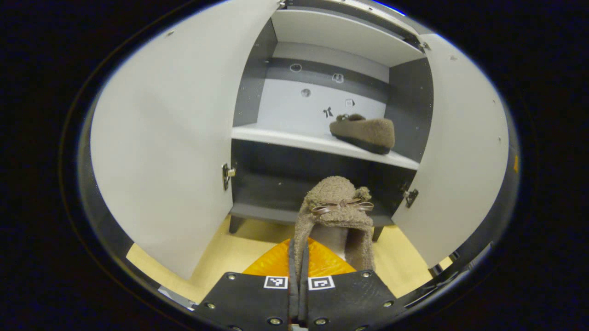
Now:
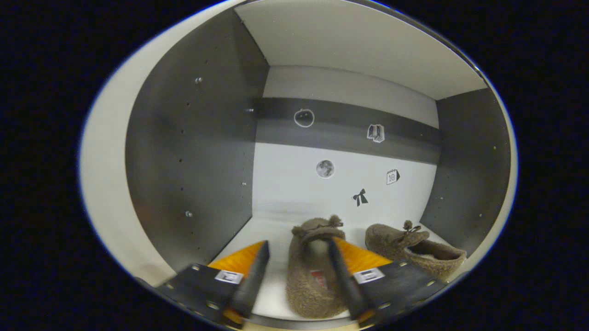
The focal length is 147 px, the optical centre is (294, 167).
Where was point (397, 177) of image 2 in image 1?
[353, 104]
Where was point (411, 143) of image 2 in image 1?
[364, 86]
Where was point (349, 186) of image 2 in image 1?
[320, 104]
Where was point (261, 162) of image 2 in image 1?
[267, 88]
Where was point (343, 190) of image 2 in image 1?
[316, 106]
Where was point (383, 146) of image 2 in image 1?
[343, 85]
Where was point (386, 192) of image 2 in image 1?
[346, 112]
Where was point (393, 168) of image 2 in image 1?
[349, 97]
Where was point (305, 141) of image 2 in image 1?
[295, 79]
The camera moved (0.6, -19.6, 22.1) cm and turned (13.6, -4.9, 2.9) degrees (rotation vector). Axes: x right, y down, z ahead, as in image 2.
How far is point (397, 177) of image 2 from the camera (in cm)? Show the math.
In image 1: (353, 104)
Lens distortion: too large to triangulate
Depth ≈ 29.7 cm
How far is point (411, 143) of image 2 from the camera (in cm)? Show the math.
In image 1: (364, 86)
Lens distortion: too large to triangulate
Depth ≈ 28.5 cm
